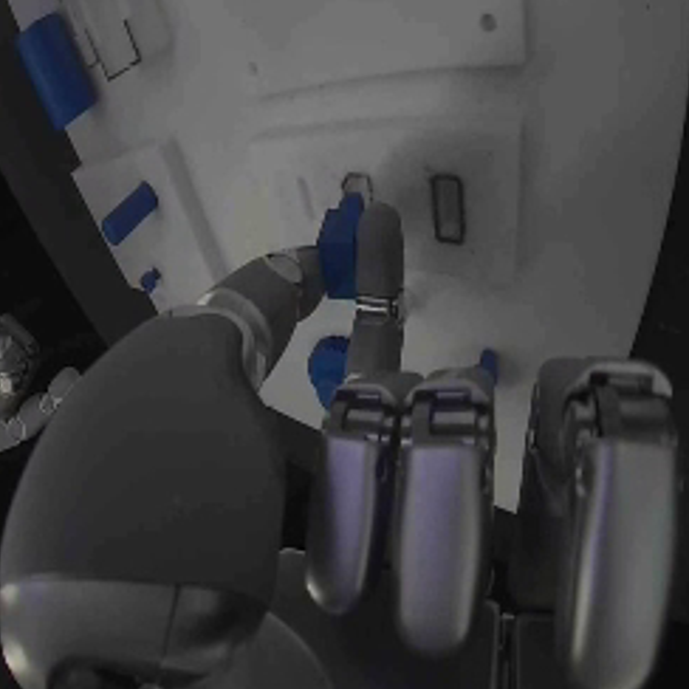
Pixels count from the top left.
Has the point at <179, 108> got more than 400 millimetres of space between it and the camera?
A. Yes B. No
B. No

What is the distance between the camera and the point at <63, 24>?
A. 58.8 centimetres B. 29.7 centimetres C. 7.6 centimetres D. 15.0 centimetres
D. 15.0 centimetres

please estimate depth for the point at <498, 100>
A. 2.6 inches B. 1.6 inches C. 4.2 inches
C. 4.2 inches

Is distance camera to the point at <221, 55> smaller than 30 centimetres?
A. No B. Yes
B. Yes

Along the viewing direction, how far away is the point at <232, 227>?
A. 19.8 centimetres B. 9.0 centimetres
A. 19.8 centimetres

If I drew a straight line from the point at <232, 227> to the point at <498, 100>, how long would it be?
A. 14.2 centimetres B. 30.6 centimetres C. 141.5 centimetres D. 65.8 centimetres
A. 14.2 centimetres

